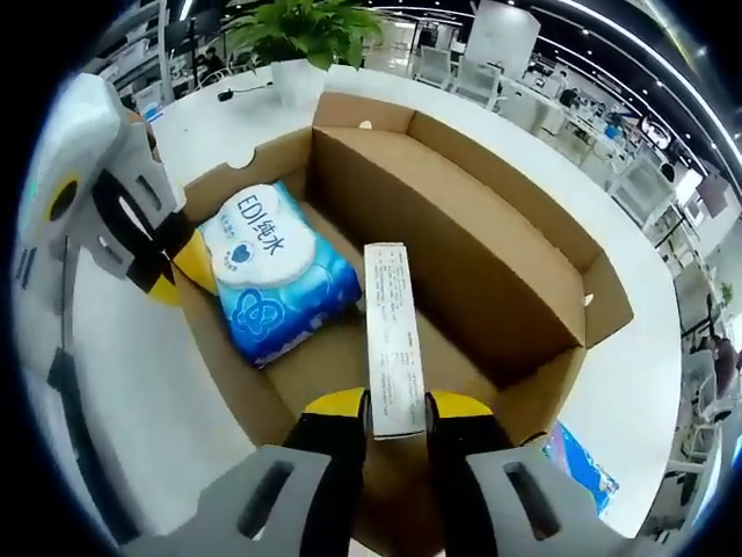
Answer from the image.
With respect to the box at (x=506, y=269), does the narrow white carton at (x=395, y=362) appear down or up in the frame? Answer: down
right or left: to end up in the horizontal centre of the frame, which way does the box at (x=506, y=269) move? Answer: left
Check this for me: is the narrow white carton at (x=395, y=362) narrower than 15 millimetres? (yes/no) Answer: no
